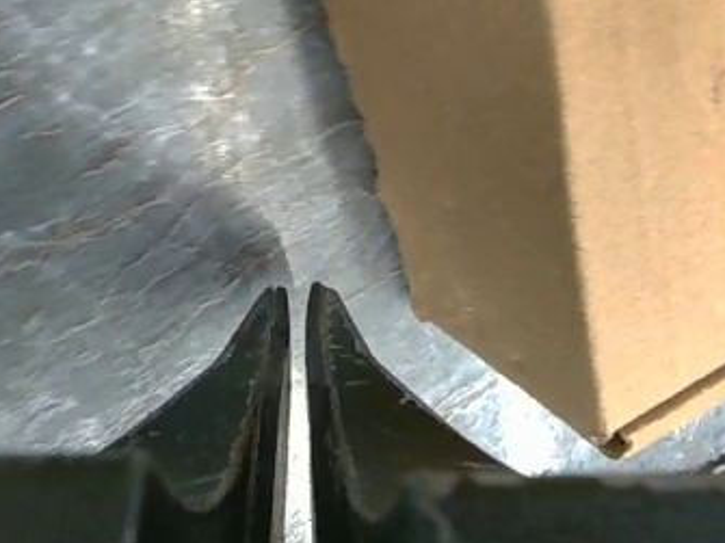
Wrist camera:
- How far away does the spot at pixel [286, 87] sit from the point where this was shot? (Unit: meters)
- 0.141 m
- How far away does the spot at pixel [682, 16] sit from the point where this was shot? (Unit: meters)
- 0.105 m
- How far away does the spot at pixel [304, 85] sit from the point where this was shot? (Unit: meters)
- 0.142 m
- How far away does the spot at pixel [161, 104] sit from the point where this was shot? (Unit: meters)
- 0.132 m
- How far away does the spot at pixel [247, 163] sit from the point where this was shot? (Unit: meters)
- 0.144 m
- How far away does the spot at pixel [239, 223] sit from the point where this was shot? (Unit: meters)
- 0.148 m
